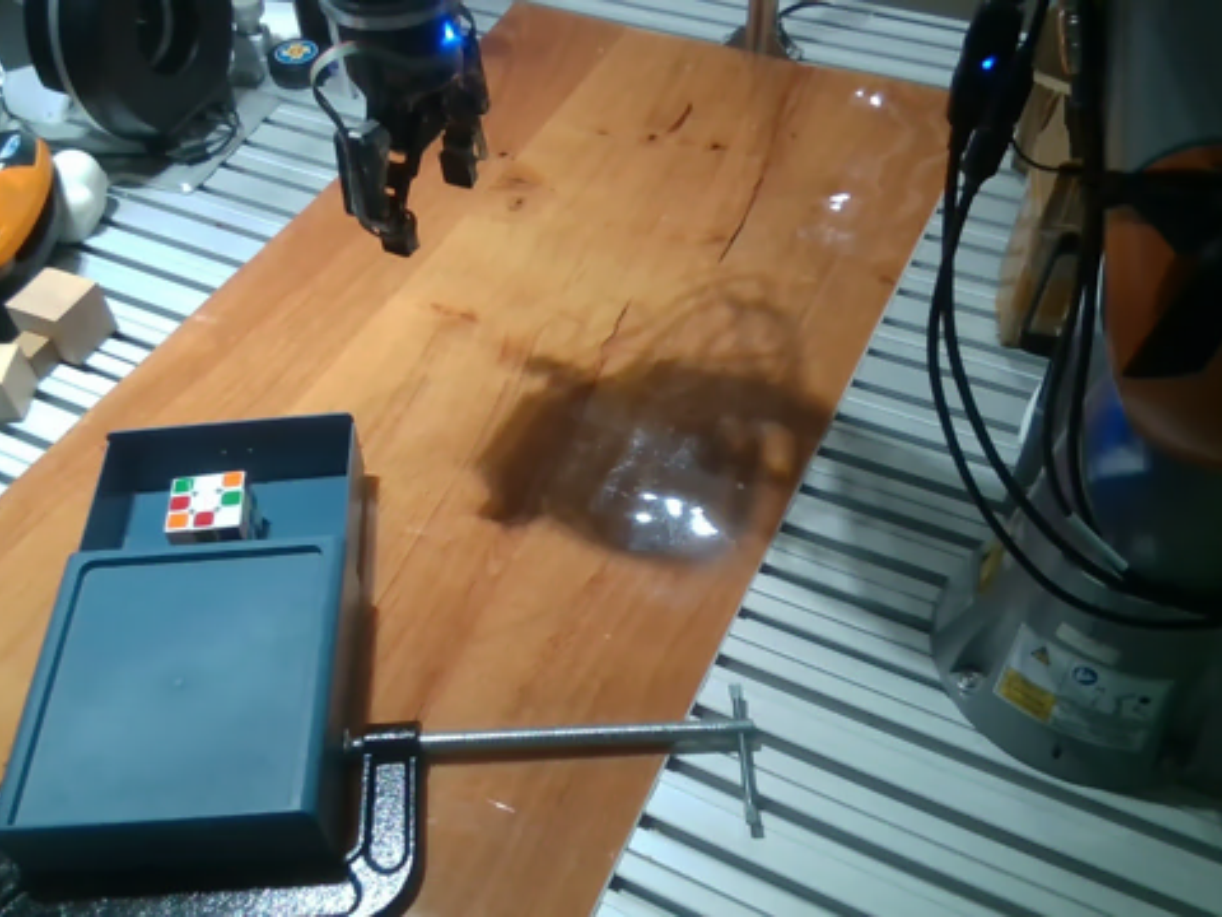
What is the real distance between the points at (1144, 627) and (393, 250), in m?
0.529
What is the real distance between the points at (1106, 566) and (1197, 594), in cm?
4.9
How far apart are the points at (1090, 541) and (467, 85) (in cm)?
50.8
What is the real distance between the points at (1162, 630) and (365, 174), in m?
0.550
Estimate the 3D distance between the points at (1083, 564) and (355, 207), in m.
0.501
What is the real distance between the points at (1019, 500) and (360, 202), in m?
0.460
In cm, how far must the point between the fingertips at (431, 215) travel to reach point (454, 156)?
4.8
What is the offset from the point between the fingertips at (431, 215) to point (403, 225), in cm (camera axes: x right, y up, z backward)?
-1.3, -1.7, 5.1
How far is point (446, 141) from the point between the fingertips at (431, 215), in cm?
5.5
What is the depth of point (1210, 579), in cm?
65.1
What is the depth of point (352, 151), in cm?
73.7
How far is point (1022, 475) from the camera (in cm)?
71.9
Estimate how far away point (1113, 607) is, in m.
0.670
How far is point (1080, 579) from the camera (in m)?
0.676
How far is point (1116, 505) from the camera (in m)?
0.668
